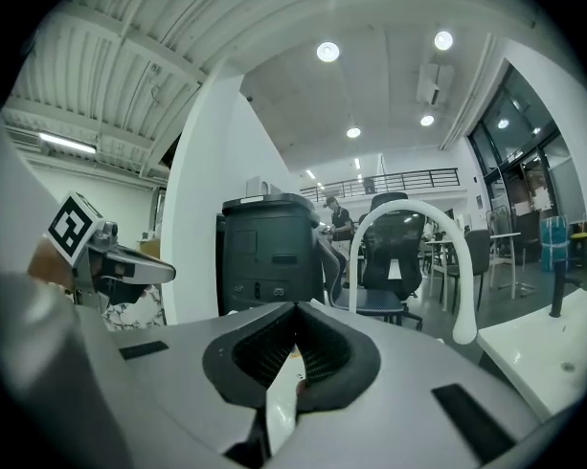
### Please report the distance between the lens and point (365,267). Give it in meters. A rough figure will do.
Around 1.18 meters.

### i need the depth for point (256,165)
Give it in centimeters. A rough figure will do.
The camera is 245 centimeters from point (256,165).

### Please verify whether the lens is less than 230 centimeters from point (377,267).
Yes.

